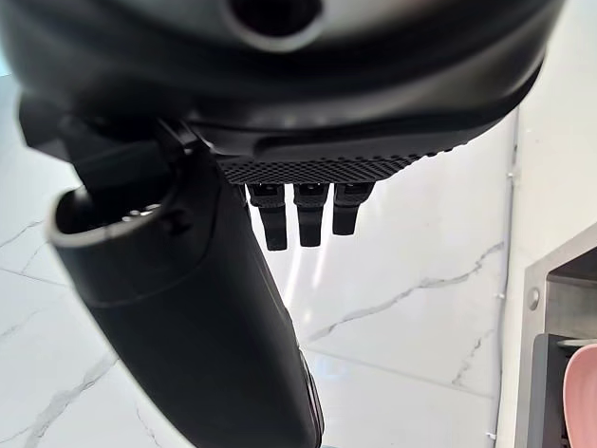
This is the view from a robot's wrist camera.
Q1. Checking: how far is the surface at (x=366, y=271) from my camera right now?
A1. The range from the camera to the surface at (x=366, y=271) is 52.8 centimeters.

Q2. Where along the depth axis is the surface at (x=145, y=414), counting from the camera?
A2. The distance between the lens and the surface at (x=145, y=414) is 43.2 centimeters.

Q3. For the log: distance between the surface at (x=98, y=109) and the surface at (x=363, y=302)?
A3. As the crow flies, the surface at (x=98, y=109) to the surface at (x=363, y=302) is 51.1 centimeters.

